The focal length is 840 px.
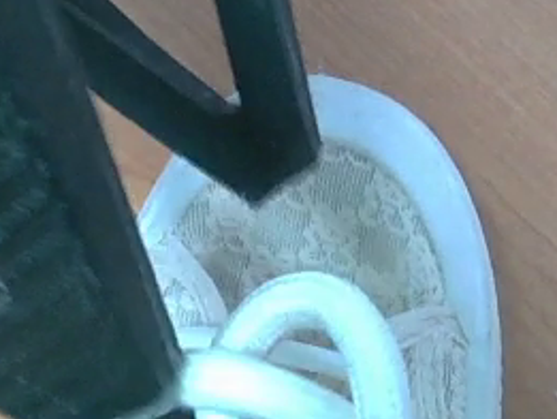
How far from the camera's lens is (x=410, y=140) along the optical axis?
0.670 ft

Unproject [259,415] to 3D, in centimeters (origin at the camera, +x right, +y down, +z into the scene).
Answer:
(-0.2, 1.9, 7.9)

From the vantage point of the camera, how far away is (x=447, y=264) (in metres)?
0.193

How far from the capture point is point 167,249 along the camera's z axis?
191 mm

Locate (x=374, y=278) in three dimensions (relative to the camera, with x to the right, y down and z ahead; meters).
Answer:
(0.022, 0.016, 0.201)

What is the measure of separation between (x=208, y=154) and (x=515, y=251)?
0.456 ft

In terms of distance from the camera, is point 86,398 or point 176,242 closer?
point 86,398

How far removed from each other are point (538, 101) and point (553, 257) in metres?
0.057

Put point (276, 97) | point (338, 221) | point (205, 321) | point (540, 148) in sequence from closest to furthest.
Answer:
point (276, 97)
point (205, 321)
point (338, 221)
point (540, 148)

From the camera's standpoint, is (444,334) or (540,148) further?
(540,148)

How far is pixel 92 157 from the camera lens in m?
0.069

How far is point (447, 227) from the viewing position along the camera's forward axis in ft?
0.642

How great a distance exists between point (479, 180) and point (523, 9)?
0.253 ft

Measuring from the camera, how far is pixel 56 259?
0.071 metres

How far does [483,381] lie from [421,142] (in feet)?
0.186

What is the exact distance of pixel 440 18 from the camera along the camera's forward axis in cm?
29.7

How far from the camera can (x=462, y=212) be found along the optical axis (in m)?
0.198

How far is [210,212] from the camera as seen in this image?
199 mm

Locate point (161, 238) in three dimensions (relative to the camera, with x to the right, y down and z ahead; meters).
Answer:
(-0.027, 0.006, 0.194)

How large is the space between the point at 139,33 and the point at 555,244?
0.513 feet

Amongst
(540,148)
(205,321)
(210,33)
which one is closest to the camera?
(205,321)

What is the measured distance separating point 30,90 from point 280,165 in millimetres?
74
